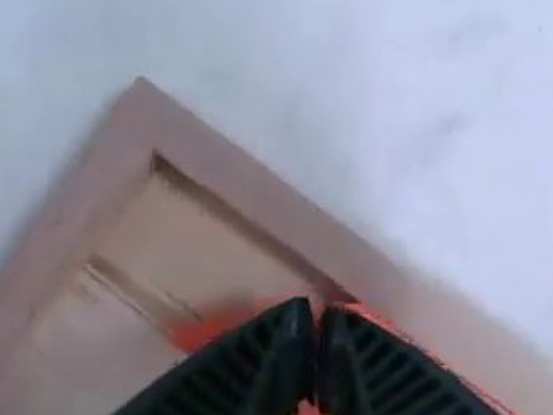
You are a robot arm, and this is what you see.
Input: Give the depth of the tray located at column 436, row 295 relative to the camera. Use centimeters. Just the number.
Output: 12.8
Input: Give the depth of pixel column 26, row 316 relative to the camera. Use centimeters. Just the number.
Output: 13.1
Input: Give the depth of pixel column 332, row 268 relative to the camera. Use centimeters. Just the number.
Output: 12.7
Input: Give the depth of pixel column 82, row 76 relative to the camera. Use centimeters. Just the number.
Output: 13.5
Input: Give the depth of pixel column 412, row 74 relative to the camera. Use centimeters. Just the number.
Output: 12.8
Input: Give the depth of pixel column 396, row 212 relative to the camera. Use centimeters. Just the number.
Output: 12.9
